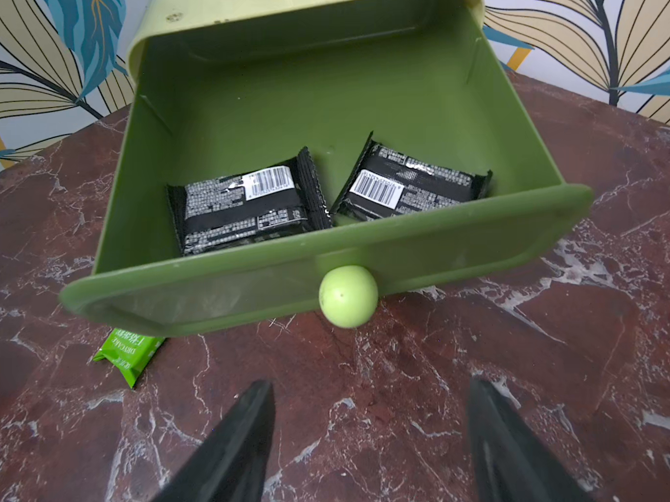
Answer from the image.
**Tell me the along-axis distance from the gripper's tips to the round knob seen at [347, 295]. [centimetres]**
approx. 3.5 centimetres

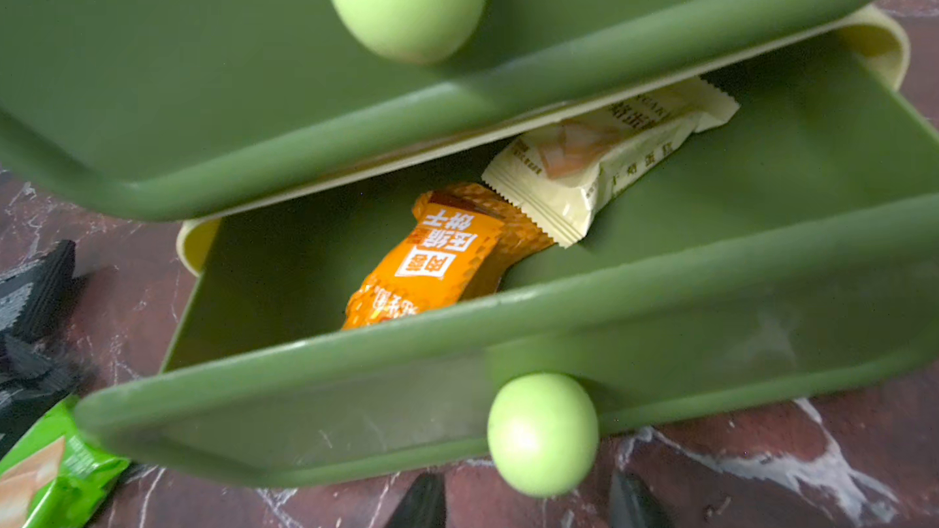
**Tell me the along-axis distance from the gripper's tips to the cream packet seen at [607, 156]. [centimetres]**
approx. 8.6 centimetres

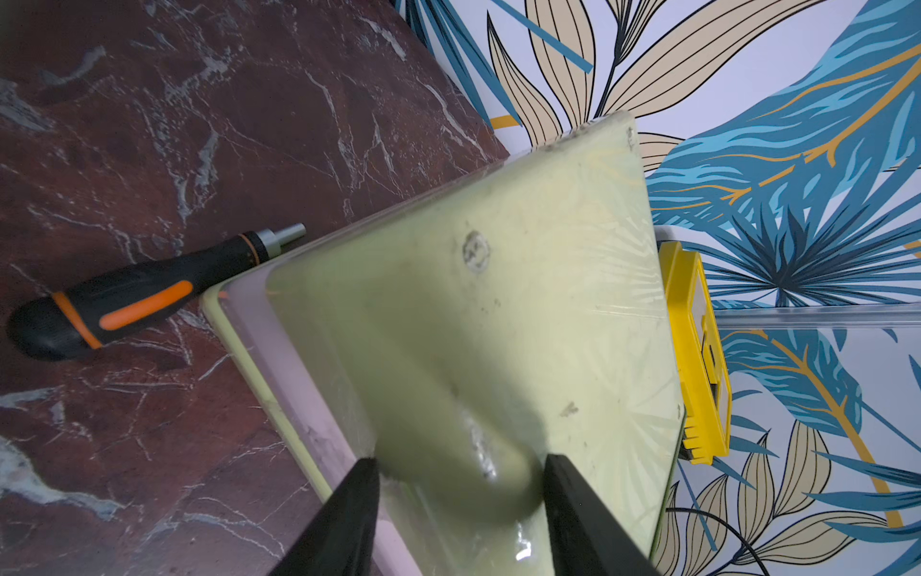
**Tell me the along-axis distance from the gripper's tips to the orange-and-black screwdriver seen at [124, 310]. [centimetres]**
approx. 8.7 centimetres

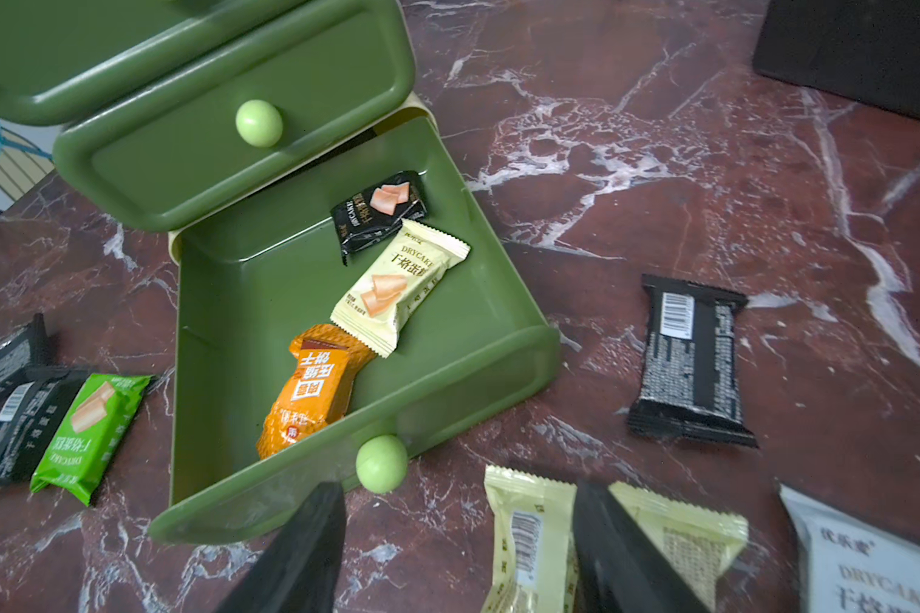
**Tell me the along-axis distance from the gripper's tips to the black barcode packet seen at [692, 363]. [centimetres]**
approx. 10.4 centimetres

